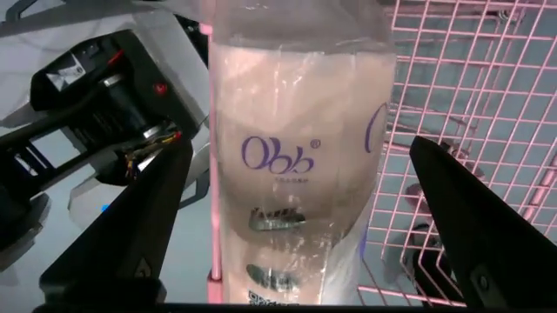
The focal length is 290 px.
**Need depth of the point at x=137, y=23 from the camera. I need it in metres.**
0.579m

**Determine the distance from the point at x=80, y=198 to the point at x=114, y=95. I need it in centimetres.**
30.8cm

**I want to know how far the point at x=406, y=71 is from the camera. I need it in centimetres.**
26.1cm

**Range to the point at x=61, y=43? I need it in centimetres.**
60.8cm

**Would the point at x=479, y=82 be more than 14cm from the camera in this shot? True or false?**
true

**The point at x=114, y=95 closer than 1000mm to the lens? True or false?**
true

